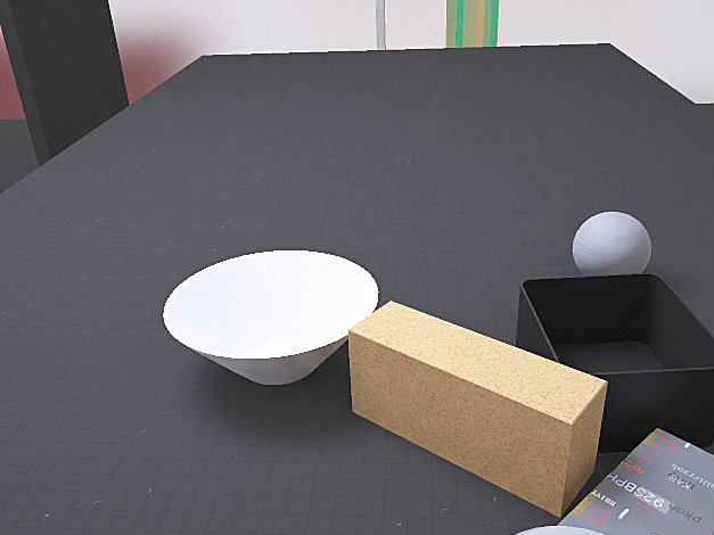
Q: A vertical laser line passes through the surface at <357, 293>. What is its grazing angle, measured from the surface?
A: Roughly 39 deg.
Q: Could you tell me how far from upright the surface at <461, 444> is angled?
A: Roughly 0 deg.
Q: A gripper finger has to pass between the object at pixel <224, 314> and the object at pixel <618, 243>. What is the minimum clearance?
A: Roughly 19.9cm.
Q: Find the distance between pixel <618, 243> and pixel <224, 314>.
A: Roughly 33.6cm.
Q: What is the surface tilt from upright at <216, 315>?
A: Roughly 40 deg.
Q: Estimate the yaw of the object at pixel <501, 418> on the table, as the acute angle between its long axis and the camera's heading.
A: Roughly 48 deg.
